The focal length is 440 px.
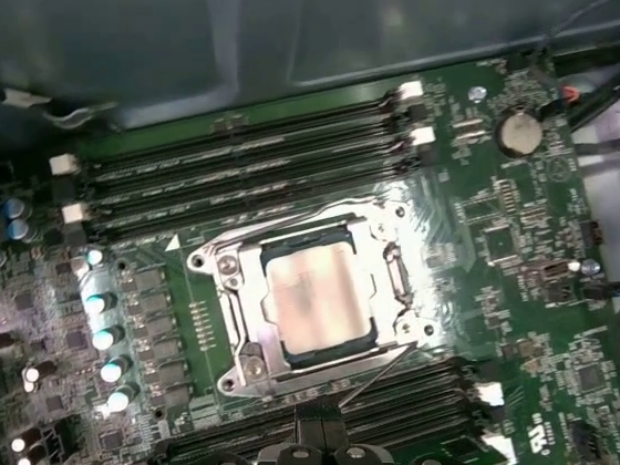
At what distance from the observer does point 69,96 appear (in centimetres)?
15.7

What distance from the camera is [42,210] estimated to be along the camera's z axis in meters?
0.183

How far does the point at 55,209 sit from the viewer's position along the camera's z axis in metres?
0.184

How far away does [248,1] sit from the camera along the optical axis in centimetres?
12.8

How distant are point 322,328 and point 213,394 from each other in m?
0.056

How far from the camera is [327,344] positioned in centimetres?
18.9

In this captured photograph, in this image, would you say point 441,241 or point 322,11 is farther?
point 441,241

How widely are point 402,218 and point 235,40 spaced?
10.6 cm

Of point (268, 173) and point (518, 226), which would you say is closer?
point (268, 173)

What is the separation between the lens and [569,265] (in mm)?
204

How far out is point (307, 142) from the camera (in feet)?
0.651

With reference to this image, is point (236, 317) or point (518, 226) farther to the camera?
point (518, 226)

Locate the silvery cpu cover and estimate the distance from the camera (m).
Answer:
[238,332], 0.188 m

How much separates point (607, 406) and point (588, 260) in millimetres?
72

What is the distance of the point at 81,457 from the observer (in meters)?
0.177

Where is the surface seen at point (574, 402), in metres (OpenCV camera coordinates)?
(0.128, 0.082, 0.213)

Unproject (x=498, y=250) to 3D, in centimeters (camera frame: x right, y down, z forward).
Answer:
(9.0, 0.9, 21.2)

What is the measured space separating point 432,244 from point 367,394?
2.96 inches

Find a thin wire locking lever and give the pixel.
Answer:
(383, 370)
